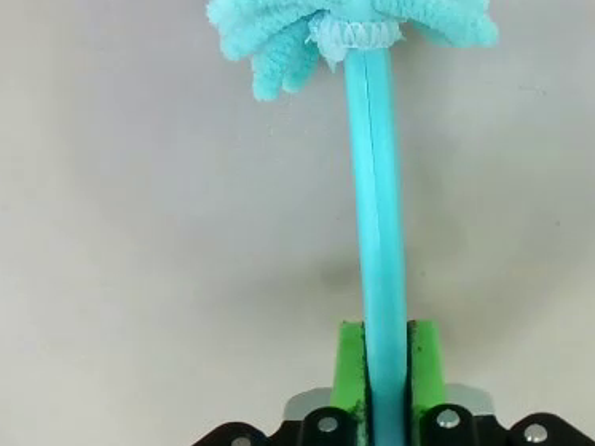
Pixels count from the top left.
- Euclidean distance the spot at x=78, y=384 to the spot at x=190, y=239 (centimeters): 10
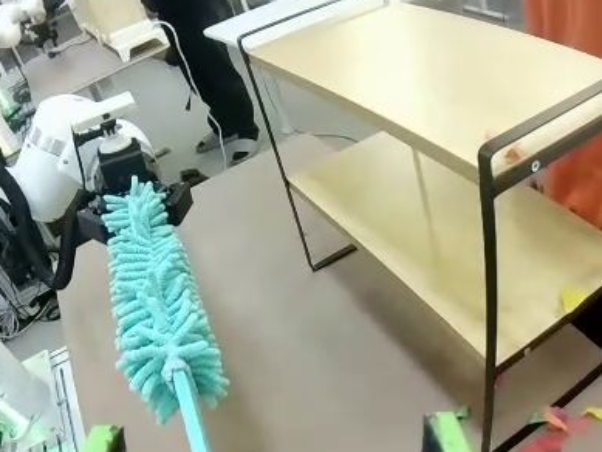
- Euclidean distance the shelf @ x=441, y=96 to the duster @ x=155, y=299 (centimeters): 27
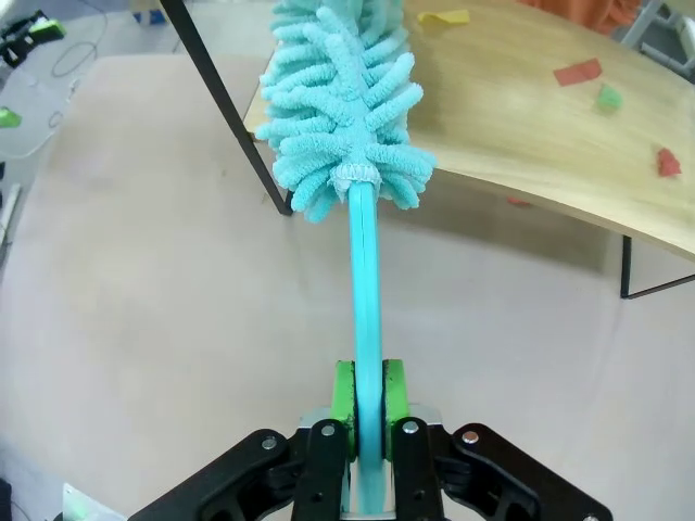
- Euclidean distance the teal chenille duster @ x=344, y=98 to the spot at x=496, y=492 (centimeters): 13
